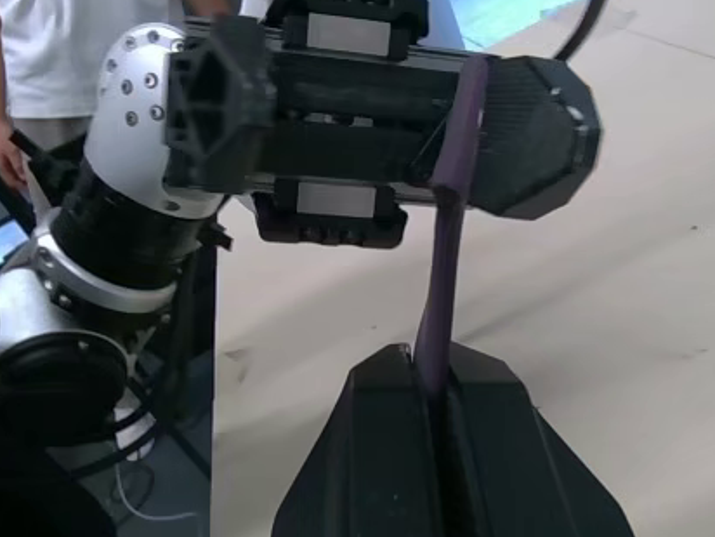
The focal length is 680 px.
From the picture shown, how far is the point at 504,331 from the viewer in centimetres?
33.4

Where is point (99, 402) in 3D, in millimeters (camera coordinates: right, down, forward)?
(-121, 63, 314)

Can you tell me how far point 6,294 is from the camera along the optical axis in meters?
0.304

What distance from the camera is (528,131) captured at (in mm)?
110

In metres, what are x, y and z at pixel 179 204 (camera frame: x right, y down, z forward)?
(-0.073, -0.026, 0.279)

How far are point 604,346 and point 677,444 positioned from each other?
2.42 inches

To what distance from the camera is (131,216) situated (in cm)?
27.9

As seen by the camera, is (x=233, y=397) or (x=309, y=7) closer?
(x=309, y=7)

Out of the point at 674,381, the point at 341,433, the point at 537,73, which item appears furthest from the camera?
the point at 674,381

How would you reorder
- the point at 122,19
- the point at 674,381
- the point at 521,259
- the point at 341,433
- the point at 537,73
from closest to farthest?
1. the point at 341,433
2. the point at 537,73
3. the point at 674,381
4. the point at 521,259
5. the point at 122,19

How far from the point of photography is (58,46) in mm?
1095

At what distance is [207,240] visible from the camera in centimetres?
31.3

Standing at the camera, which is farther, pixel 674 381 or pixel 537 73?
pixel 674 381

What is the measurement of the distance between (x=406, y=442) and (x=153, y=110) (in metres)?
0.219

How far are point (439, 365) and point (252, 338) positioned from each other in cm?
36.6

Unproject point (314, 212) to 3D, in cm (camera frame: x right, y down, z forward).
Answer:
(-1.1, -1.4, 17.4)

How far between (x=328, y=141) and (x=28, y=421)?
0.230 m

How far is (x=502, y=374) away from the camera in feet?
0.260

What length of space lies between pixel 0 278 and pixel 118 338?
0.061 m

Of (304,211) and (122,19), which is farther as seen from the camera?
(122,19)

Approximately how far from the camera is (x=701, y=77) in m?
0.458

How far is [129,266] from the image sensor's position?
0.967ft

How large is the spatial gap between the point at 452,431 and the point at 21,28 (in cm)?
123.6
